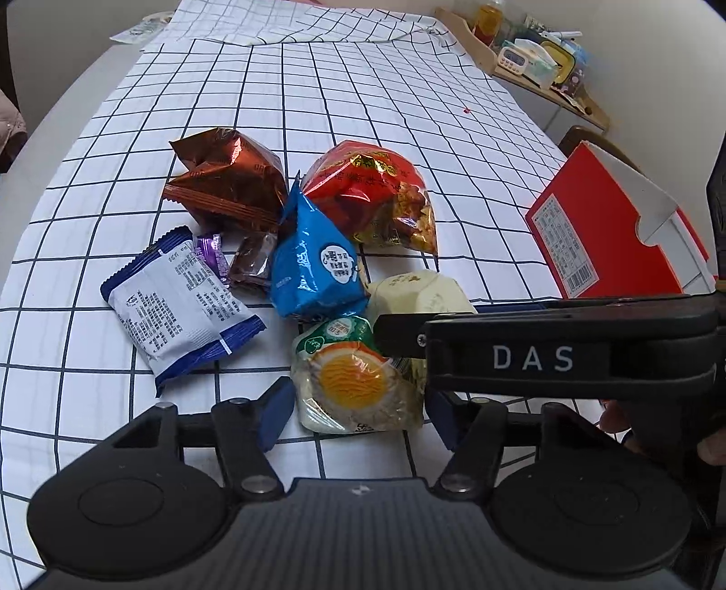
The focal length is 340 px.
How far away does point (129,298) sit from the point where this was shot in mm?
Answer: 154
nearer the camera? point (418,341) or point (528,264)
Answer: point (418,341)
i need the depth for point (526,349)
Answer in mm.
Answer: 81
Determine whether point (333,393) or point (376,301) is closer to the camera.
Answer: point (333,393)
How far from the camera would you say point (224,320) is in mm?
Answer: 160
